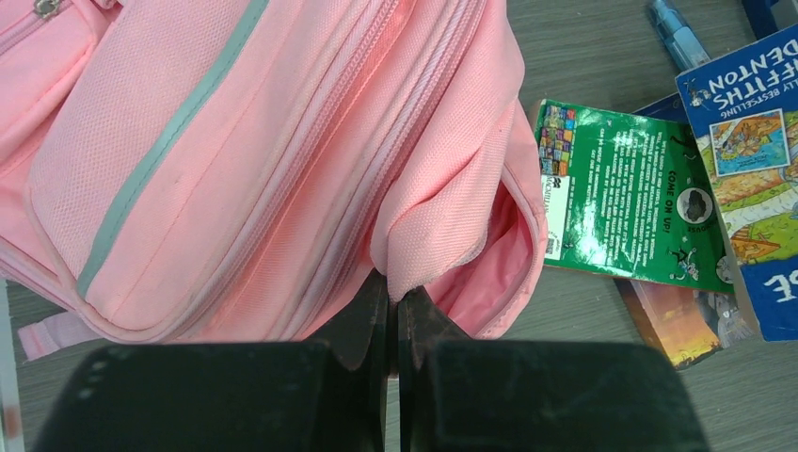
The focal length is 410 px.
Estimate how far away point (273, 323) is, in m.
0.167
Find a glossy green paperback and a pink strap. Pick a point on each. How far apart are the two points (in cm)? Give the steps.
Glossy green paperback: pixel (627, 192), depth ~ 31.2 cm
Pink strap: pixel (62, 331), depth ~ 30.7 cm
Gap across the image ~ 44.6 cm
Depth gap = 31.2 - 30.7 = 0.5 cm
Straight-line distance = sqrt(gap across the image**2 + depth gap**2) = sqrt(44.6**2 + 0.5**2) = 44.6 cm
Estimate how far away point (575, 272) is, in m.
0.350
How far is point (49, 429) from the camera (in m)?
0.030
